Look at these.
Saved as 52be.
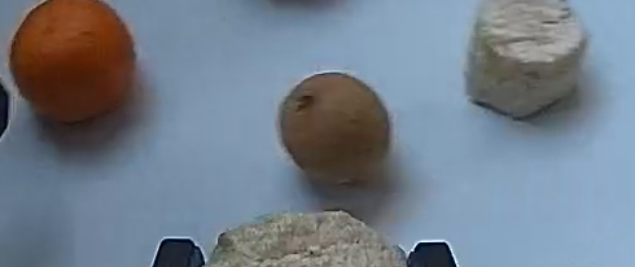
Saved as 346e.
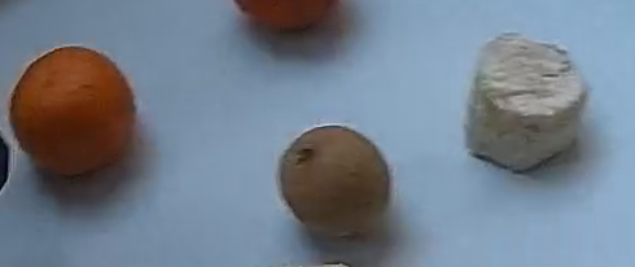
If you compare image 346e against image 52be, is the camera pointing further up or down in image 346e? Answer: up
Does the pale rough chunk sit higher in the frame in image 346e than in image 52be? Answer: no
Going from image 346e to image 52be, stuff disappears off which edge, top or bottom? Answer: top
